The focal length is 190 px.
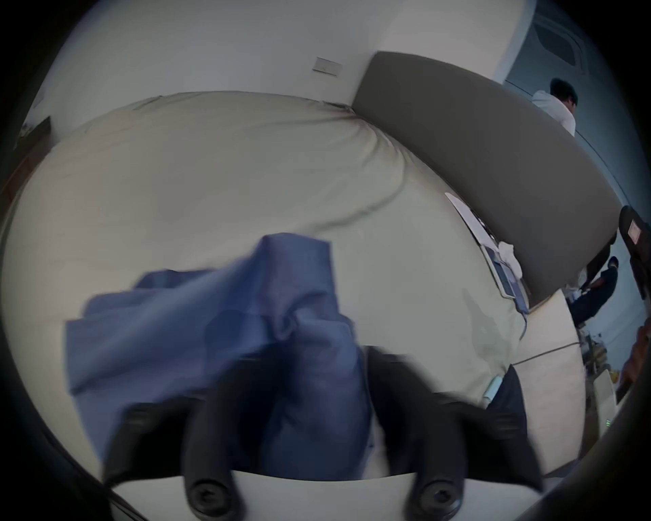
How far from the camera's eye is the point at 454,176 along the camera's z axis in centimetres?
59.1

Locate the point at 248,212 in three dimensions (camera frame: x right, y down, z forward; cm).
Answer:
(-8.8, -5.6, 20.5)

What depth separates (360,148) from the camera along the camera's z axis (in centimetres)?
45.6

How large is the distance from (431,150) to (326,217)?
73.0cm

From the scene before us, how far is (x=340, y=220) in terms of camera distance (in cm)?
24.3

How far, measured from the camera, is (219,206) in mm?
198

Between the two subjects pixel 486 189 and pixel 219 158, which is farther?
pixel 486 189

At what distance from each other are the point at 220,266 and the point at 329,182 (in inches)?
8.45

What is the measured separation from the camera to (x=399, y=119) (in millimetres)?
740

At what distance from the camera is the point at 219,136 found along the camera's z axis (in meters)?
0.31

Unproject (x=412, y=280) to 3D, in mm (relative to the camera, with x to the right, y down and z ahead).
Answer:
(107, 24, 221)

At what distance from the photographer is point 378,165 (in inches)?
16.23

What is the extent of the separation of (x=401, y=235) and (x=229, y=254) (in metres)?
0.23

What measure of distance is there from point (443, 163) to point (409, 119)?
0.964ft

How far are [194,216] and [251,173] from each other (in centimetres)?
11.4

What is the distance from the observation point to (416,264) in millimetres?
241

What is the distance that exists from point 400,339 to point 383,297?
0.05 metres

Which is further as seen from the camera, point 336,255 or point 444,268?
point 444,268

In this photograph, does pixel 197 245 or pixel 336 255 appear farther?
pixel 336 255

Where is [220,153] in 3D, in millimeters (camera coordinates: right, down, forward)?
(-180, -185, 266)

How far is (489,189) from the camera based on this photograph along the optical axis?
0.48 m

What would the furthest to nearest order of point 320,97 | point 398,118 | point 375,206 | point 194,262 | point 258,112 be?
point 320,97, point 398,118, point 258,112, point 375,206, point 194,262

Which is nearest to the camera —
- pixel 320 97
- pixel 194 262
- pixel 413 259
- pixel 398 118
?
pixel 194 262
